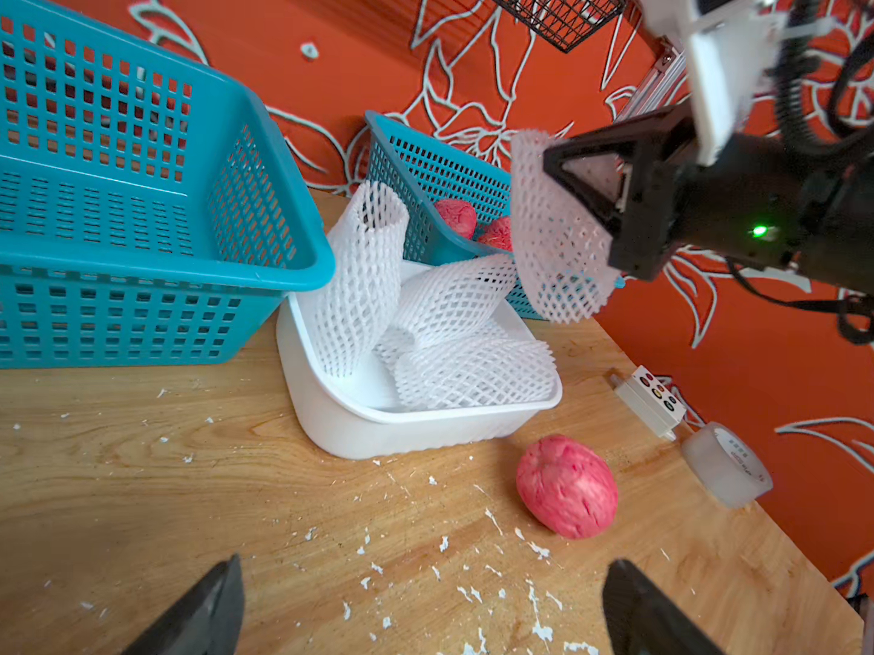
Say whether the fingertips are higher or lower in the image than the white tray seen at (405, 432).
lower
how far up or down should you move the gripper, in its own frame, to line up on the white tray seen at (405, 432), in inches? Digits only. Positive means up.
-3.1
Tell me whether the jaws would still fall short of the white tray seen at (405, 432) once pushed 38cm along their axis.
no
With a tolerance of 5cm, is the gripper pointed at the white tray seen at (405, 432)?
no
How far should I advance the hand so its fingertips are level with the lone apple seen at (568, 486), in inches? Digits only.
6.3
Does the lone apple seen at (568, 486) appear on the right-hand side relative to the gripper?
yes
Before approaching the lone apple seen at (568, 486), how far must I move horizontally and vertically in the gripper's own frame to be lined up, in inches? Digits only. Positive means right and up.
4.1, -5.1
